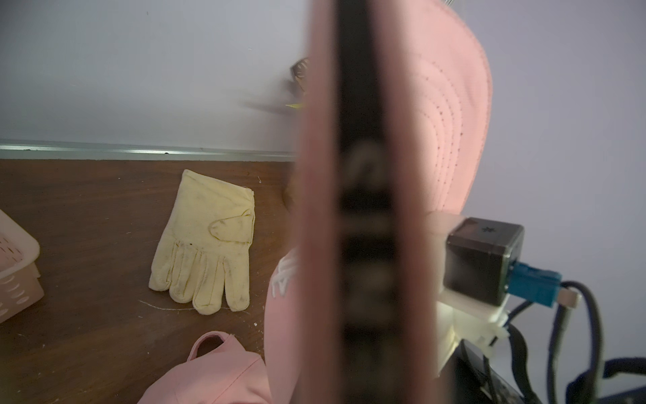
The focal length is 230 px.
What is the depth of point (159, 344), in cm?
27.5
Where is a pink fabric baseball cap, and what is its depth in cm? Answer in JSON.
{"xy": [225, 376], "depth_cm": 22.0}
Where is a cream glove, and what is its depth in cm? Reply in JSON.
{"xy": [200, 261], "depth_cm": 34.2}
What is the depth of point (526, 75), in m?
0.439
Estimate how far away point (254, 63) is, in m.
0.408
